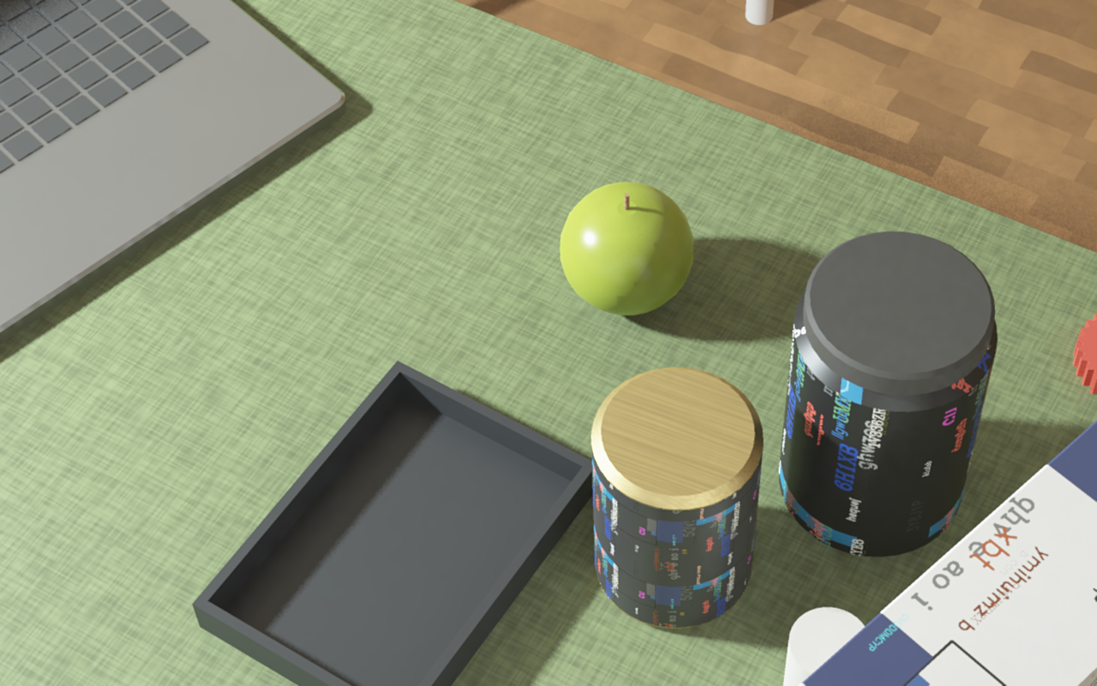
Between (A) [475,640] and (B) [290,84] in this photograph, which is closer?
(A) [475,640]

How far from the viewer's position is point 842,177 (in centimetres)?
111.8

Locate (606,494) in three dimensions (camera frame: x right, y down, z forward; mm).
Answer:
(25, 65, 892)

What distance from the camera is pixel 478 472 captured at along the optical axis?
1008mm

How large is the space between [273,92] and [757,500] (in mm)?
402

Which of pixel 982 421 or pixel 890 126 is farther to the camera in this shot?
pixel 890 126

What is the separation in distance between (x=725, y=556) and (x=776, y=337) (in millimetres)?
176

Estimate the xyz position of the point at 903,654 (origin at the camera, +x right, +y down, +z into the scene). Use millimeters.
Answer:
(105, 92, 611)

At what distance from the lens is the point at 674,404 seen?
2.946 ft

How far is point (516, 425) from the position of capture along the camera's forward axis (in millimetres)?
1002

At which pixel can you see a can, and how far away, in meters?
(675,496), 0.870 meters

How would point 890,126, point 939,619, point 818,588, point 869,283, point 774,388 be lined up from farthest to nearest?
point 890,126 → point 774,388 → point 818,588 → point 869,283 → point 939,619

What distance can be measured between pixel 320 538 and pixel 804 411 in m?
0.242

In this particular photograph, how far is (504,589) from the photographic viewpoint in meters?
0.949

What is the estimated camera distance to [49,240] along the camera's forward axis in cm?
109.4

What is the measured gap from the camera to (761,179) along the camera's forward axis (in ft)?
3.673

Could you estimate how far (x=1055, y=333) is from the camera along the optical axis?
1.051 meters

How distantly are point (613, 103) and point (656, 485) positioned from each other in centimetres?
34.4
